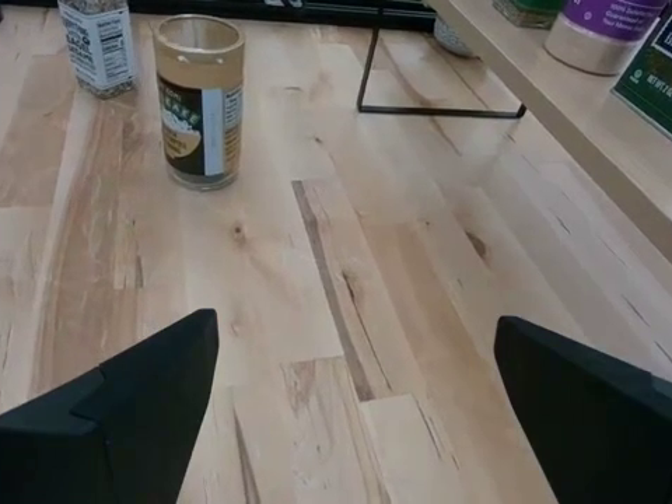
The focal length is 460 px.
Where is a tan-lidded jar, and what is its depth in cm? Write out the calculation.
Location: (200, 101)
Endpoints: (160, 102), (242, 102)
Size in the image = 242 - 160 = 82 px
Physical size ~ 5.6 cm
Distance from the camera = focal length * physical size / size in the image = 460 * 5.6 / 82 = 31.4 cm
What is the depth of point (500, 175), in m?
0.439
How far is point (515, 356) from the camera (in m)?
0.098
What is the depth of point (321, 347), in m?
0.280
